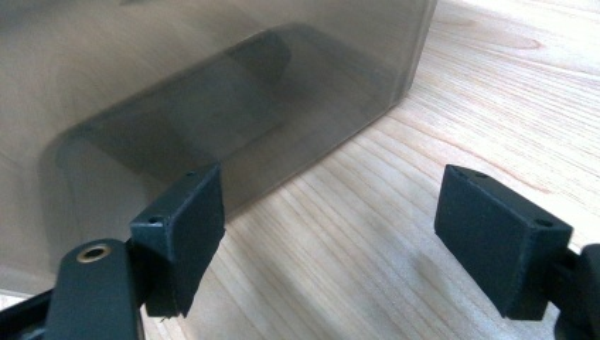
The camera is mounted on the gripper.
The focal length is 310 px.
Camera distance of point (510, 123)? 14.5 centimetres
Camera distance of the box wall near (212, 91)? 8.0 centimetres
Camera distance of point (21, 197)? 6.6 centimetres
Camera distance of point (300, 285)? 11.3 centimetres
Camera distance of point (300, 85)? 9.7 centimetres
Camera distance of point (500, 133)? 14.3 centimetres
